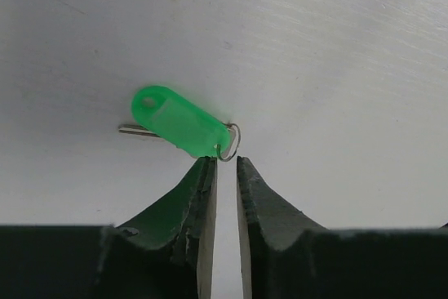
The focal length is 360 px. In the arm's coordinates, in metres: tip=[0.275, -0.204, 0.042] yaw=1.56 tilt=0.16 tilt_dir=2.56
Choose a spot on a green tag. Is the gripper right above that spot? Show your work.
Green tag: pixel (166, 113)
Spot straight below the gripper: (224, 141)
Offset right in the picture ≈ -0.024 m
Offset up in the picture ≈ 0.017 m
Picture right, in the arm's axes = (cos(yaw), sin(yaw)) = (cos(1.56), sin(1.56)) = (0.011, 1.000)
Picture up, in the arm's axes = (-sin(yaw), cos(yaw)) = (-1.000, 0.011)
Move = offset right × picture right + offset up × picture up = -0.024 × (0.011, 1.000) + 0.017 × (-1.000, 0.011) = (-0.017, -0.024) m
New position = tip + move = (0.275, -0.204) + (-0.017, -0.024) = (0.258, -0.228) m
Length of the move = √((-0.017)² + (-0.024)²) = 0.029 m
Lined up (within 0.02 m)? 0.029 ≥ 0.02, so no
